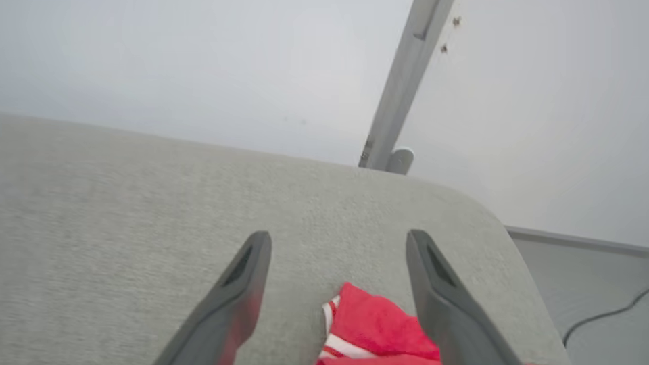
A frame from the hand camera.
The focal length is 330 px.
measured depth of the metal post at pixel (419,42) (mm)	509
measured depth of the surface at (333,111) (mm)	537
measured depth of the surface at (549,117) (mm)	610
